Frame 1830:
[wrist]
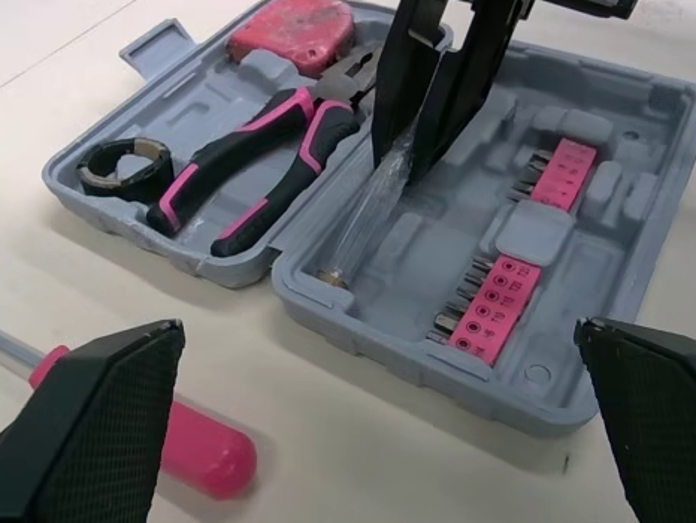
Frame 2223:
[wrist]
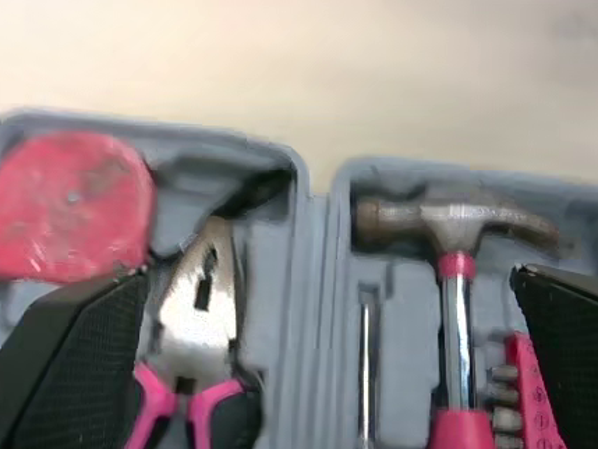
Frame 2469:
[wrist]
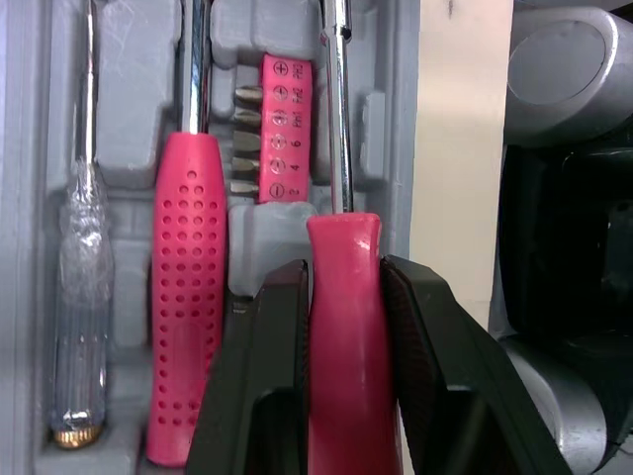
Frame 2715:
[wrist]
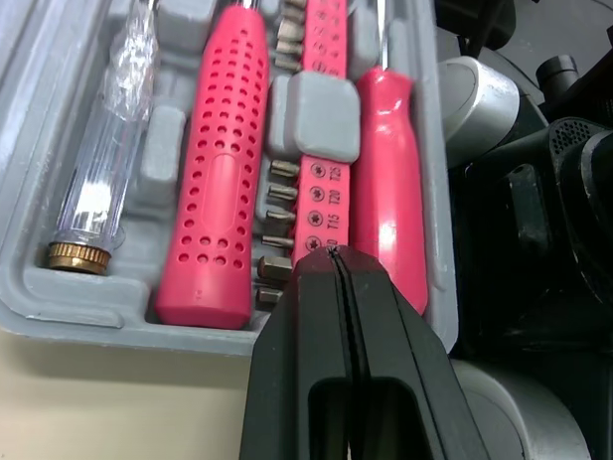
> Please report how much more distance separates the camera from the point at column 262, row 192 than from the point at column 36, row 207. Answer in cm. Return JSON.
{"value_cm": 2.5}
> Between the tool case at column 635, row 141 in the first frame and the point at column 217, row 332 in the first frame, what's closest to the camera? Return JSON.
{"value": "point at column 217, row 332 in the first frame"}
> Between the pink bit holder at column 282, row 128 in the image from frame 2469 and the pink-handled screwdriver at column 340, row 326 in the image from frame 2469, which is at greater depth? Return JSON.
{"value": "pink bit holder"}
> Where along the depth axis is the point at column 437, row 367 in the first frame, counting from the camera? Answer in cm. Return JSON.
{"value_cm": 18.2}
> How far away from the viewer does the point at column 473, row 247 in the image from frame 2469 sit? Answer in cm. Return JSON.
{"value_cm": 16.3}
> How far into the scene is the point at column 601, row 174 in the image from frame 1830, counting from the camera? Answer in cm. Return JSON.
{"value_cm": 23.9}
